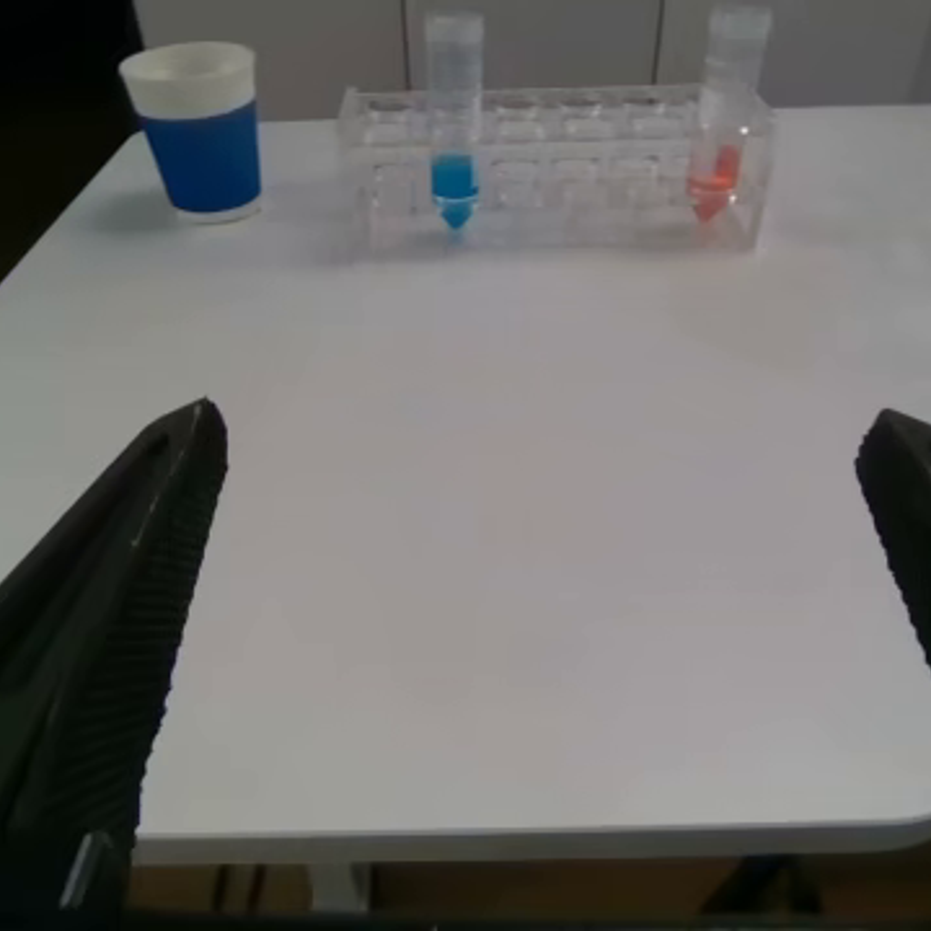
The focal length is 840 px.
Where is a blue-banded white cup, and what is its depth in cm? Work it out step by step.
Pixel: (187, 78)
Edge pixels: (146, 136), (256, 128)
Size in pixels = sqrt((256 - 146)**2 + (136 - 128)**2) = 110 px
True size ~ 6.5 cm
Distance = focal length * true size / size in pixels = 840 * 6.5 / 110 = 49.6 cm
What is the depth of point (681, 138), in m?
0.454
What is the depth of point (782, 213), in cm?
51.9
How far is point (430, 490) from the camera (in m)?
0.337
